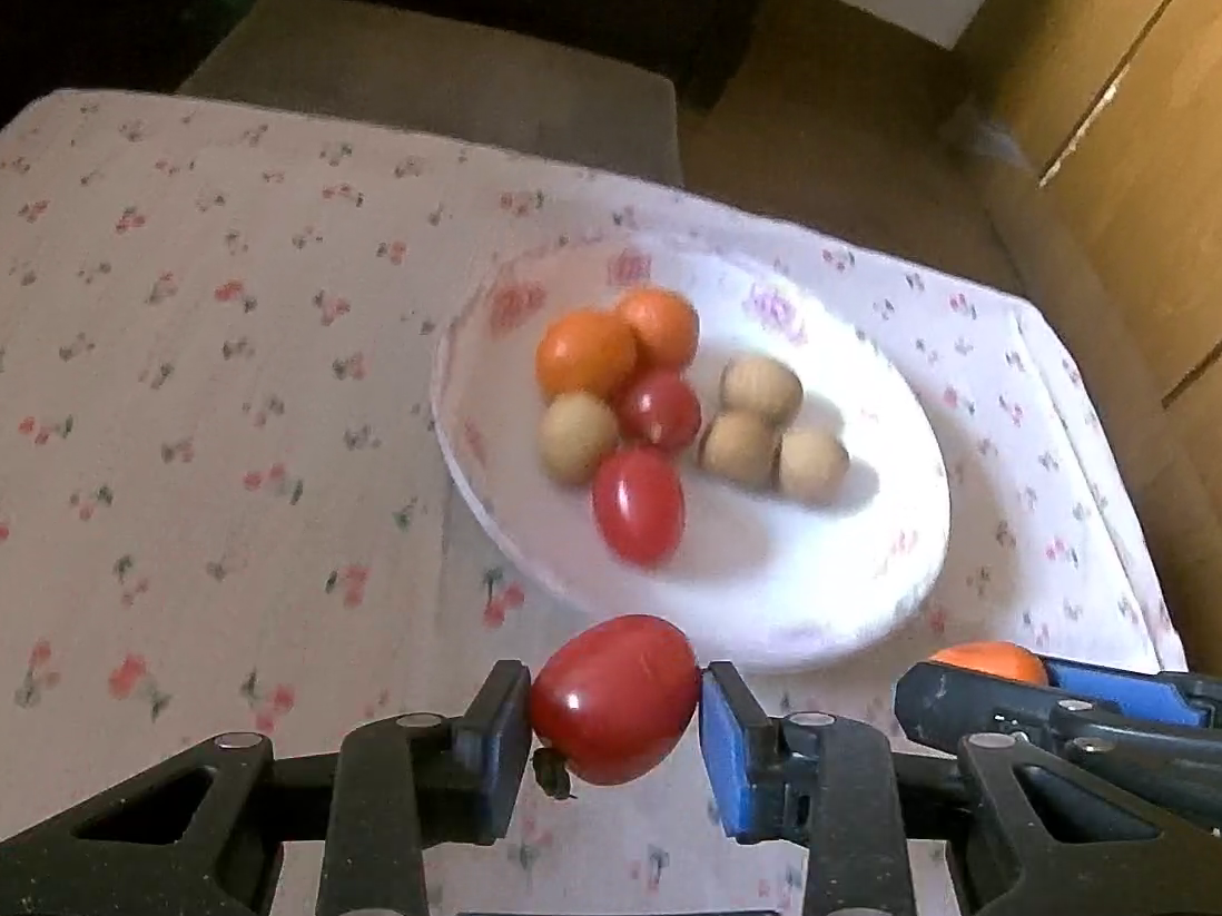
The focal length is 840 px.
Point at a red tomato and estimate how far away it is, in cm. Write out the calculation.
Pixel: (613, 696)
Edge pixels: (558, 751), (685, 637)
Apparent span = sqrt((685 - 558)^2 + (751 - 637)^2) = 171 px
Physical span ≈ 3.2 cm
Depth = focal length * physical span / apparent span = 840 * 3.2 / 171 = 15.7 cm
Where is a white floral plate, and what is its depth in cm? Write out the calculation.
Pixel: (768, 581)
Edge pixels: (459, 310), (927, 591)
Apparent span = sqrt((927 - 459)^2 + (591 - 310)^2) = 546 px
Physical span ≈ 18.1 cm
Depth = focal length * physical span / apparent span = 840 * 18.1 / 546 = 27.8 cm
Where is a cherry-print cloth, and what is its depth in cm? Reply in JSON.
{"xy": [100, 485], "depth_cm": 22.1}
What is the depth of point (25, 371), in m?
0.231
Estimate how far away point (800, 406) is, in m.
0.308
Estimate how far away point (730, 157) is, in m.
0.993
